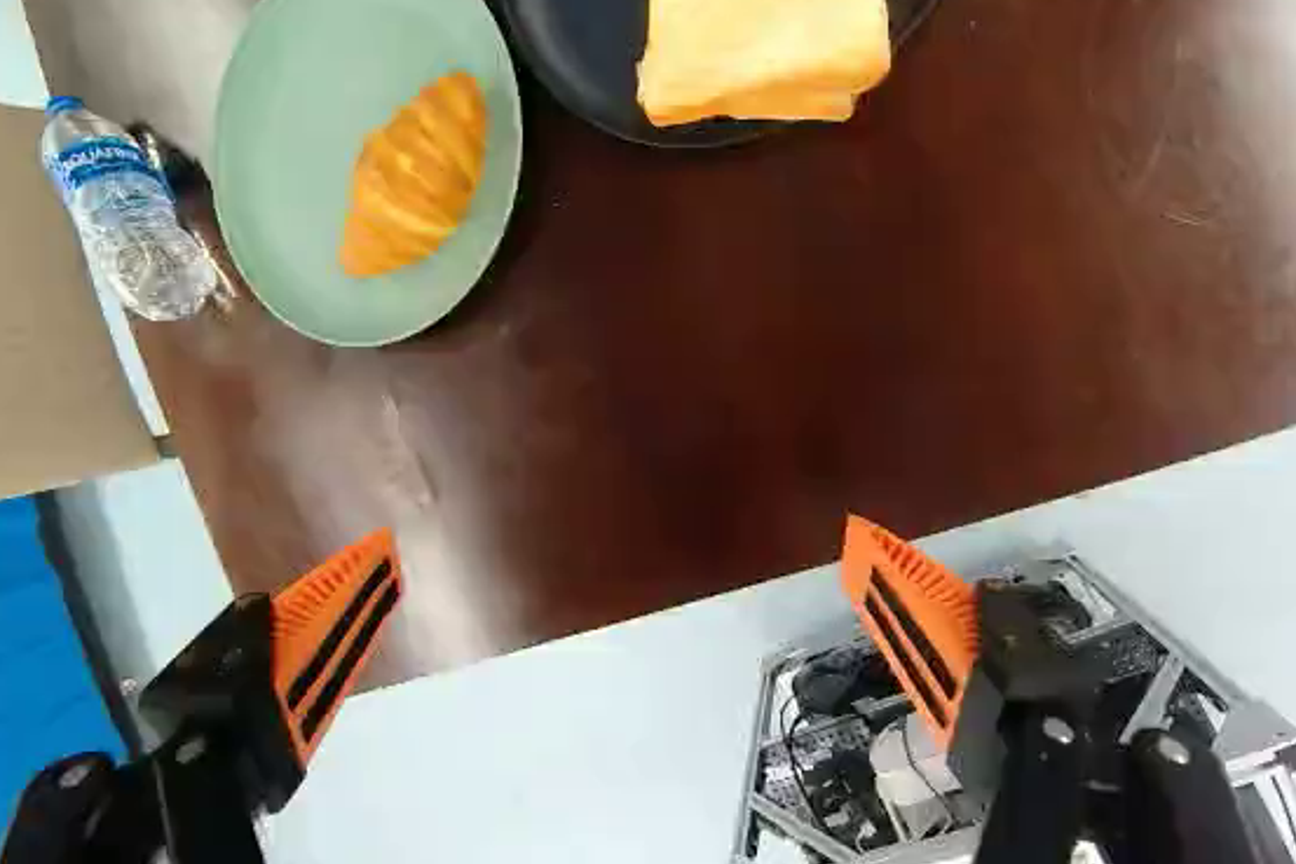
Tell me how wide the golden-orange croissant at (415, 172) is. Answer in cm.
6.8 cm.
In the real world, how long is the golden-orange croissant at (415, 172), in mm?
109 mm.
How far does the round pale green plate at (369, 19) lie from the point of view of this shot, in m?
0.367 m.
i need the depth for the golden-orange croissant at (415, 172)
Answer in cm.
33.0 cm.
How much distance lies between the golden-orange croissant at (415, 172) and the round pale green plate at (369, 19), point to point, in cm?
13.2 cm.
